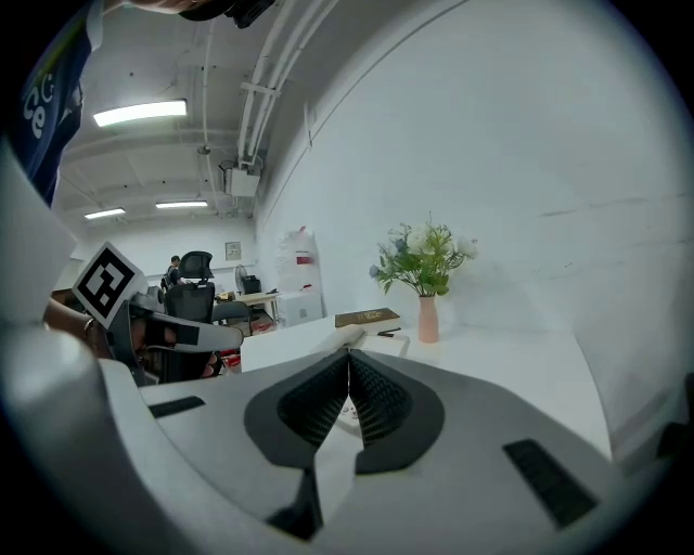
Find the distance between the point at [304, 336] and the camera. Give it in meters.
0.577 m
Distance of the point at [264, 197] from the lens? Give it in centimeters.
307.9 cm
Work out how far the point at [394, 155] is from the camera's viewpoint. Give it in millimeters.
584 mm
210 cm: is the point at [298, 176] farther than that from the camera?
no
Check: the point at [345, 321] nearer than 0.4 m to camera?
no
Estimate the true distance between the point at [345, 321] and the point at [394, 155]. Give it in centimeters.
69.1 cm
